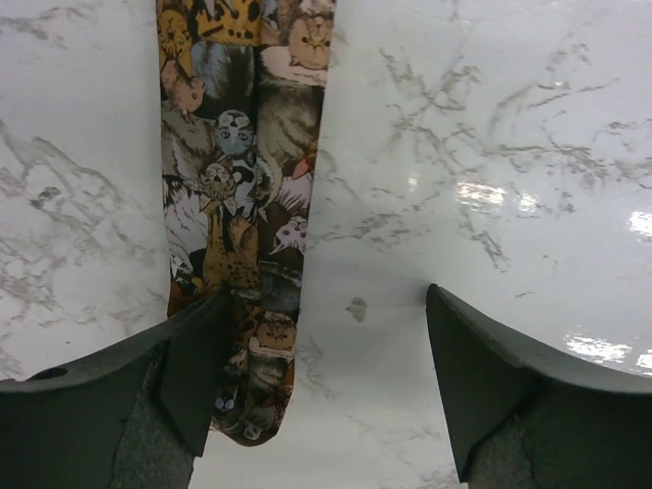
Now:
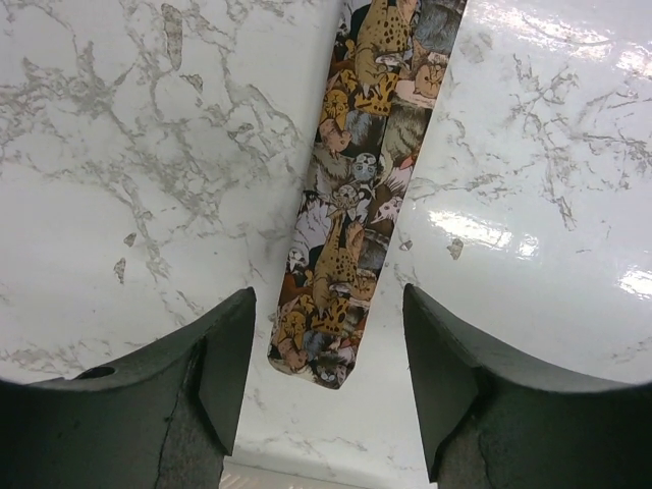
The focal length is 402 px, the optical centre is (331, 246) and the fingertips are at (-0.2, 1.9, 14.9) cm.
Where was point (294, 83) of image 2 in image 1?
[93, 128]
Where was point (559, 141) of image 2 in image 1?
[468, 160]
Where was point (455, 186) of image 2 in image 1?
[339, 235]
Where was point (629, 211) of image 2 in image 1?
[578, 240]
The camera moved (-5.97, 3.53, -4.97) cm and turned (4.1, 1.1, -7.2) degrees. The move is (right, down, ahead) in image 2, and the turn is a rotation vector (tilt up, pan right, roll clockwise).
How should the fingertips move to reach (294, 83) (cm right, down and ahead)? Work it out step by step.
Same point in image 1: (93, 128)
Lens distortion: small
Without the rotation = (93, 128) rotated by (-4.1, -1.1, 7.2) degrees = (102, 129)
Shift in x = 102 − 294 = -192 px
Pixels from centre = 102 − 331 = -229 px
Depth = (focal length × move right − pixels from centre × move ahead) ÷ shift = (402 × (-5.97) − (-229) × (-4.97)) ÷ (-192) = (-2399.94 − 1138.13) ÷ (-192) = -3538.07 ÷ (-192) = 18.4 cm
Right of the camera = (x − centre x) × depth ÷ focal length = (294 − 331) × 18.4 ÷ 402 = -1.7 cm
Down from the camera = (y − centre y) × depth ÷ focal length = (83 − 246) × 18.4 ÷ 402 = -7.5 cm
From the fingertips = (right, down, depth) − fingertips = (-1.7, -7.5, 18.4) − (-0.2, 1.9, 14.9) = (-1.5, -9.4, 3.5) cm
Would closing now pinch that exact spot? no
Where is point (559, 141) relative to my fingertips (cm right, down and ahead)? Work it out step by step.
Same point in image 1: (468, 160)
Lens distortion: small
Without the rotation = (468, 160) rotated by (-4.1, -1.1, 7.2) degrees = (466, 207)
Shift in x = 466 − 559 = -93 px
Pixels from centre = 466 − 331 = 135 px
Depth = (focal length × move right − pixels from centre × move ahead) ÷ shift = (402 × (-5.97) − 135 × (-4.97)) ÷ (-93) = (-2399.94 − (-670.95)) ÷ (-93) = -1728.99 ÷ (-93) = 18.6 cm
Right of the camera ≈ 10.7 cm
Down from the camera ≈ -4.9 cm
From the fingertips = (right, down, depth) − fingertips = (10.7, -4.9, 18.6) − (-0.2, 1.9, 14.9) = (10.9, -6.8, 3.7) cm
Would closing now pinch that exact spot? no
